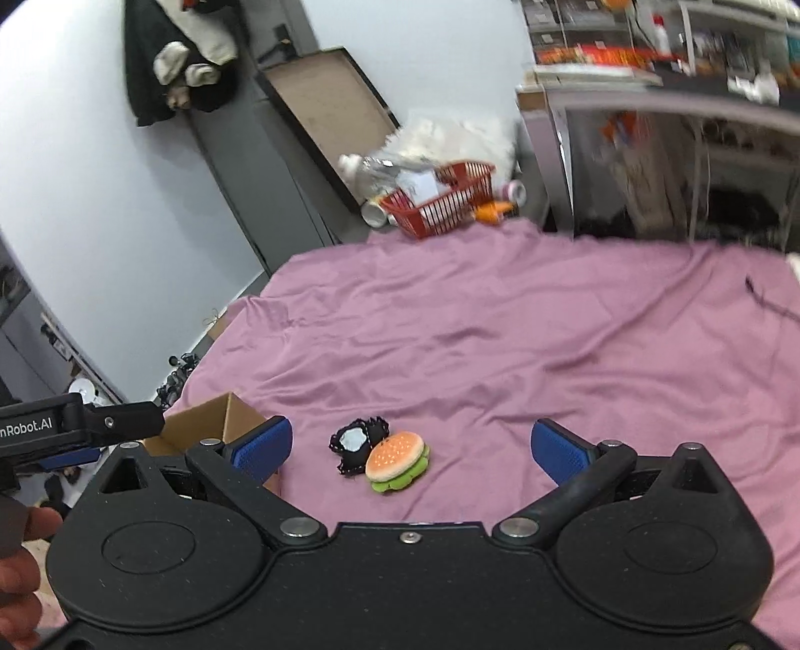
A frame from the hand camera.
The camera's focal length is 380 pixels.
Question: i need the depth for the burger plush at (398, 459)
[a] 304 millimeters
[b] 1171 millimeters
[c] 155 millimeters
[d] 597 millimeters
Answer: a

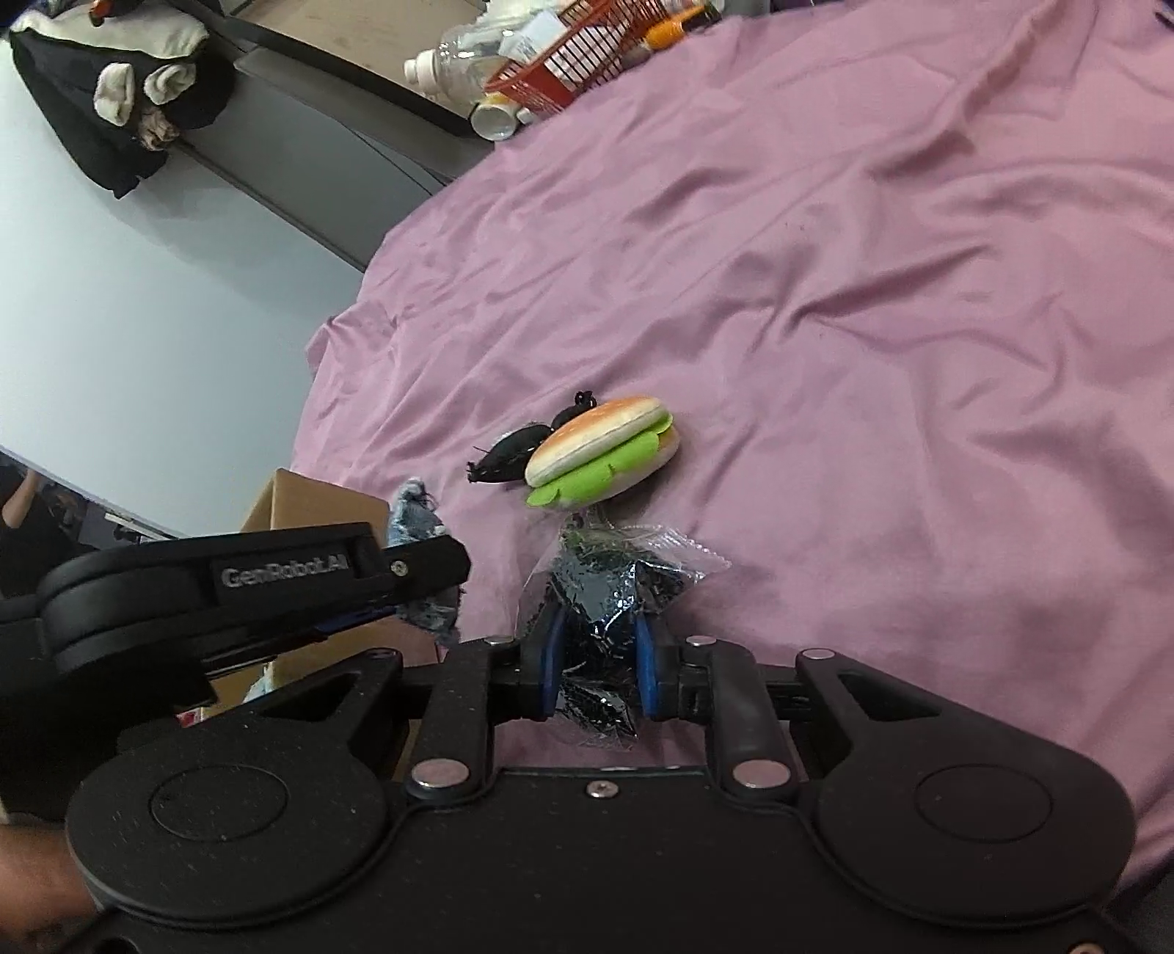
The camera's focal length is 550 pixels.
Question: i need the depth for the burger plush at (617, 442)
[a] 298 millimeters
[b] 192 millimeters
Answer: b

